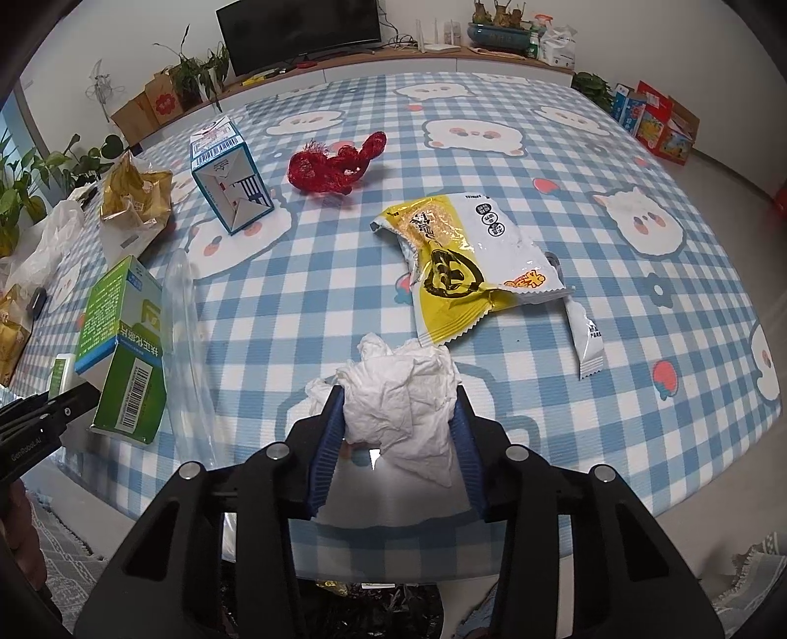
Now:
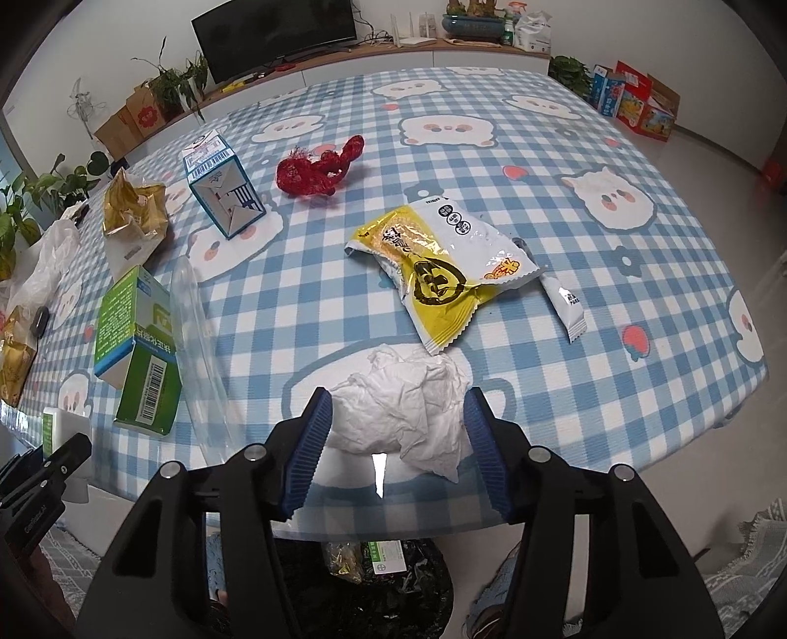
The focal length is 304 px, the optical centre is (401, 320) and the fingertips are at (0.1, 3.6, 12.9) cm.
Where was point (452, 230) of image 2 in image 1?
[485, 229]
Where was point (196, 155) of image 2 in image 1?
[204, 140]
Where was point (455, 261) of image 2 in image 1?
[478, 260]
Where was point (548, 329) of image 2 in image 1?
[566, 356]
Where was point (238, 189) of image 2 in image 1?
[245, 180]
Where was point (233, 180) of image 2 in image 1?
[240, 170]
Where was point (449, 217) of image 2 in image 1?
[485, 216]
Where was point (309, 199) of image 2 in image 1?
[322, 197]
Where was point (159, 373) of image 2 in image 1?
[143, 378]
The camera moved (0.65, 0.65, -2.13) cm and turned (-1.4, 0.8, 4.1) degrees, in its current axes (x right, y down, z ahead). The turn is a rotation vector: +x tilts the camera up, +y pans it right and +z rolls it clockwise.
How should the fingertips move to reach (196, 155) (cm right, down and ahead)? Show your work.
Same point in image 1: (204, 140)
Lens distortion: noticeable, but triangulation still works here
With the camera's turn undone = (204, 140) rotated by (1.4, -0.8, -4.1) degrees = (182, 143)
Disparity in x = 182 - 196 = -14 px
Pixels from centre = 182 - 401 = -219 px
Depth = (focal length × move right - pixels from centre × move ahead) / disparity = (304 × 0.65 - (-219) × (-2.13)) / (-14) = (197.6 - 466.47) / (-14) = -268.87 / (-14) = 19.2 cm
Right of the camera ≈ -18.0 cm
Down from the camera ≈ -14.6 cm
Offset = (right, down, depth) - fingertips = (-18.0, -14.6, 19.2) - (0.1, 3.6, 12.9) = (-18.1, -18.2, 6.3) cm
Between the fingers? no
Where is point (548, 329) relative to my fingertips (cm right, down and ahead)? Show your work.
Same point in image 1: (566, 356)
Lens distortion: too large to triangulate
Depth ≈ 15.9 cm
Right of the camera ≈ 8.4 cm
Down from the camera ≈ 0.5 cm
Offset = (right, down, depth) - fingertips = (8.4, 0.5, 15.9) - (0.1, 3.6, 12.9) = (8.3, -3.1, 3.0) cm
Between the fingers? no
